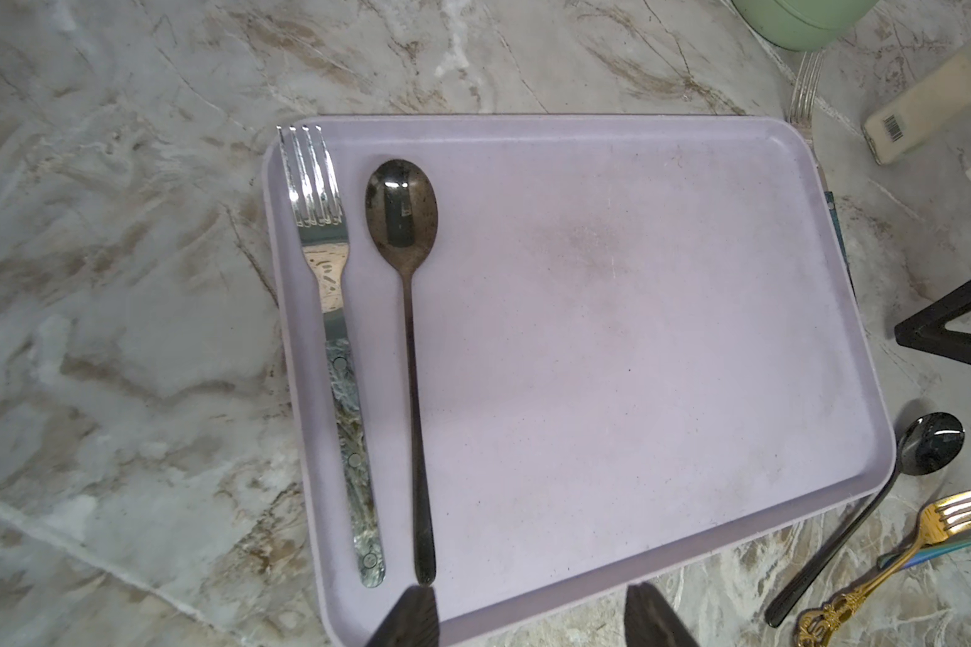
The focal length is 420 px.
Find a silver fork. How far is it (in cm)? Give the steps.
Position in the image: (319, 217)
Endpoints: (301, 125), (384, 569)
Apparent size = sqrt((384 - 301)^2 + (569 - 125)^2) = 452 px
Physical size: about 22.4 cm
Depth = focal length * physical size / apparent size = 420 * 22.4 / 452 = 20.8 cm
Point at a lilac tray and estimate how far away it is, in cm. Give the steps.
Position in the image: (654, 413)
Endpoints: (551, 116), (615, 587)
Apparent size = sqrt((615 - 551)^2 + (587 - 116)^2) = 475 px
Physical size: about 27.1 cm
Depth = focal length * physical size / apparent size = 420 * 27.1 / 475 = 24.0 cm
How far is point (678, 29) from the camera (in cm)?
32.7
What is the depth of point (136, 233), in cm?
20.5
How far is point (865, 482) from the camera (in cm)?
30.1
